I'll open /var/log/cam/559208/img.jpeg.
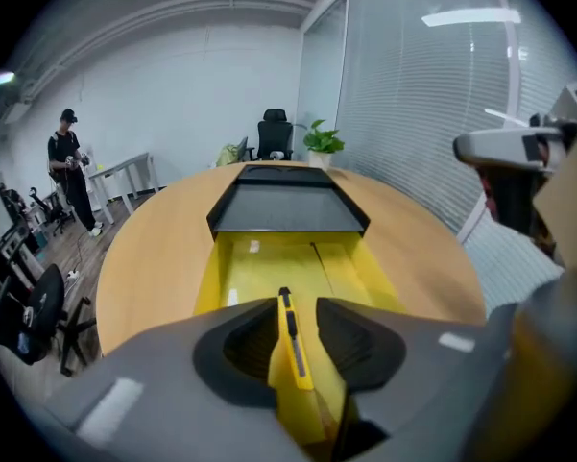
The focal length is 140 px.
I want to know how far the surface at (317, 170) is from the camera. 355 mm
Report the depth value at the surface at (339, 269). 200 mm
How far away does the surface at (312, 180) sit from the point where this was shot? 294 mm
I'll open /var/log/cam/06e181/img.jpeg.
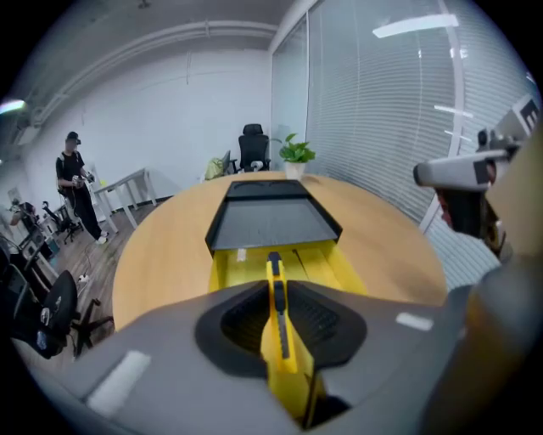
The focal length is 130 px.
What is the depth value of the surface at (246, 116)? 1844 mm
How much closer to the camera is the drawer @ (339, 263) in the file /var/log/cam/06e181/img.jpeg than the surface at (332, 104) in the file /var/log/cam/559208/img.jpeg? 761 mm
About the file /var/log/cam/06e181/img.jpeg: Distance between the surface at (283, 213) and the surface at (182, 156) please 2517 mm
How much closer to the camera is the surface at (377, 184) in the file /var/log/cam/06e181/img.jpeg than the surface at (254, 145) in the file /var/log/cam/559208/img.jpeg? 1505 mm
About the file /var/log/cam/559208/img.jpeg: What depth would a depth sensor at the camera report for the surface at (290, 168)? 349 mm
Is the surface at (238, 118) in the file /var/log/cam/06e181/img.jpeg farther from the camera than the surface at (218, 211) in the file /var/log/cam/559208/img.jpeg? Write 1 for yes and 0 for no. 1
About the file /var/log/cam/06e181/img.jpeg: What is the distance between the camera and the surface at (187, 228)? 298 mm
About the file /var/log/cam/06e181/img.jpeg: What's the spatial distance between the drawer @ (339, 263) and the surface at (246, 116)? 2503 mm
